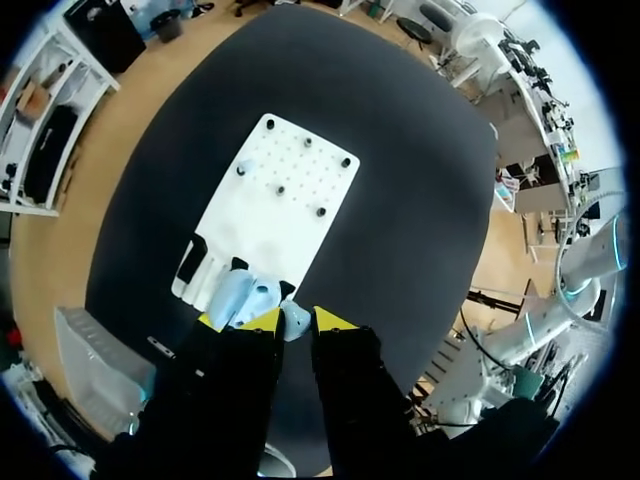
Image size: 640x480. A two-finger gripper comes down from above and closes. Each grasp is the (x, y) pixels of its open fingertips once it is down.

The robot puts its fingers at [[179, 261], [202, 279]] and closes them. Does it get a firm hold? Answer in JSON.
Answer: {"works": true}

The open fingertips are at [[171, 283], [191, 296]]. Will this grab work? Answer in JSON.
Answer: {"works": false, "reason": "misses"}

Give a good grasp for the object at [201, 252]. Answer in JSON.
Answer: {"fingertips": [[183, 250], [209, 267]]}

